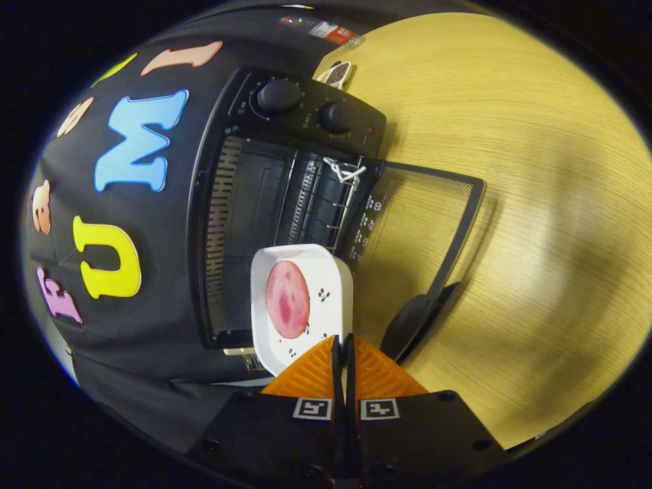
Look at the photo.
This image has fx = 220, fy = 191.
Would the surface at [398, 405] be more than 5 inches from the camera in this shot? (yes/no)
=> no
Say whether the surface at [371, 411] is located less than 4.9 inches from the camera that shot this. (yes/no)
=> yes
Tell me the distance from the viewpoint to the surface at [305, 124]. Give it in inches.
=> 6.8
